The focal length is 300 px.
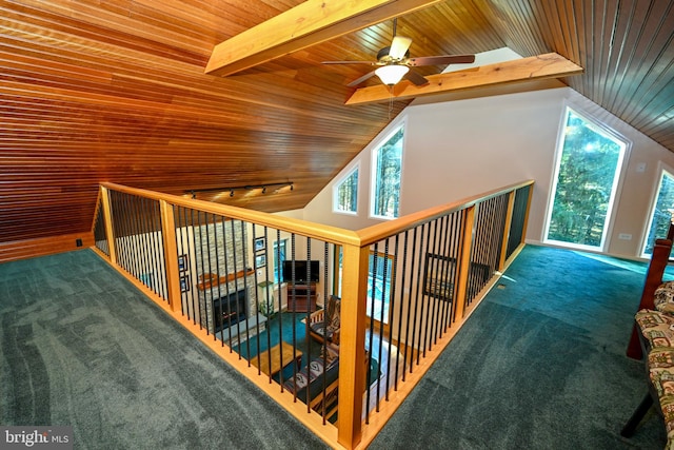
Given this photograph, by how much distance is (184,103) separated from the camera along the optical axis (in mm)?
3414

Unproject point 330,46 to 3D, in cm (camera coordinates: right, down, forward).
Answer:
(-8, -199, 331)

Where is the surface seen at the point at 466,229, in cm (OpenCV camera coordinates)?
(91, 3, 208)

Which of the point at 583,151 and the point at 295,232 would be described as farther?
the point at 583,151

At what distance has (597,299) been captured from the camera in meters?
2.72

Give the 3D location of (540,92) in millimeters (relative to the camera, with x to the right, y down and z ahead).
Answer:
(3293, -2145, 4777)

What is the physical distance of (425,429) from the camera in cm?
132

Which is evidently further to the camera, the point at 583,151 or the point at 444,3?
the point at 583,151

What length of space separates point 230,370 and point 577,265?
171 inches

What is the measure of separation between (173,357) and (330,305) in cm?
462

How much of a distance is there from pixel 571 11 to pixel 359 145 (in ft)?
16.9

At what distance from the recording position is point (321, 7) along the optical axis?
6.60ft

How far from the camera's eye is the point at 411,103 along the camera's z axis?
615 centimetres

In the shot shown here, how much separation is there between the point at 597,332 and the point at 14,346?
4.09m

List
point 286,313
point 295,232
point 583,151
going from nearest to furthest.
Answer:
point 295,232 < point 583,151 < point 286,313

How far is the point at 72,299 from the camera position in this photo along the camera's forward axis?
2.71 m

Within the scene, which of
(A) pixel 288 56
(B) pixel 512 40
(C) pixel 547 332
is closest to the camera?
(C) pixel 547 332

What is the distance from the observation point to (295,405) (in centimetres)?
148

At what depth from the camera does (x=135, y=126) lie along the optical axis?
3449 millimetres

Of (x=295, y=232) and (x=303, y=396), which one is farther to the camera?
(x=303, y=396)

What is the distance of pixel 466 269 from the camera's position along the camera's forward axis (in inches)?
83.7

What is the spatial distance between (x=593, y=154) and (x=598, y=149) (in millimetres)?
95

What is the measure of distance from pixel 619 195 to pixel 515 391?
4.71 m
